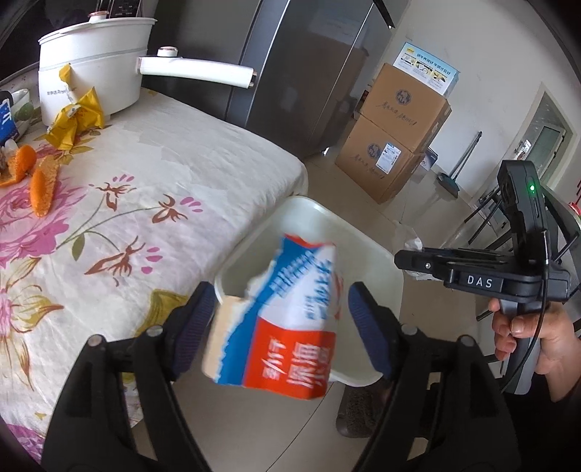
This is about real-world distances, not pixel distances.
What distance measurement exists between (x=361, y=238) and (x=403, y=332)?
0.28m

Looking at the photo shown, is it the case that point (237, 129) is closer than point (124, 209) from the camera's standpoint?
No

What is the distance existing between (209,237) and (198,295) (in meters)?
0.09

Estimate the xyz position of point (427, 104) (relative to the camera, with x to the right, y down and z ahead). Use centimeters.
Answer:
(59.5, -50.4, 65.6)

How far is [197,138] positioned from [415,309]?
788mm

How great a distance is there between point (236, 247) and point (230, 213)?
47 mm

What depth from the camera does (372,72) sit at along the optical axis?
2.765ft

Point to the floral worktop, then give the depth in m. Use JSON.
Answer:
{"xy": [127, 182], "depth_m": 0.188}

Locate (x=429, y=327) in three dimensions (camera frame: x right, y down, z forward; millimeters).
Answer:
(516, 345, 593)

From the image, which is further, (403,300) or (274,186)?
(403,300)

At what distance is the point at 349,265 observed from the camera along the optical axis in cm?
37.0

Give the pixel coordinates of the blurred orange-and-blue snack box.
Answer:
[283, 327]

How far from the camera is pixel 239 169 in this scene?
10.23 inches

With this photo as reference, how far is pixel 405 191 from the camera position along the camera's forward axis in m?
1.25

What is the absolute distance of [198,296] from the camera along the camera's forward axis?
0.10 metres

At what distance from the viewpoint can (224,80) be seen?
0.29m

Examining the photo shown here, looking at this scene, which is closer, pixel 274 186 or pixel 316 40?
pixel 274 186

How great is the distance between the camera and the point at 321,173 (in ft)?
3.17

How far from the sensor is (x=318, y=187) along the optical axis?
87.6cm
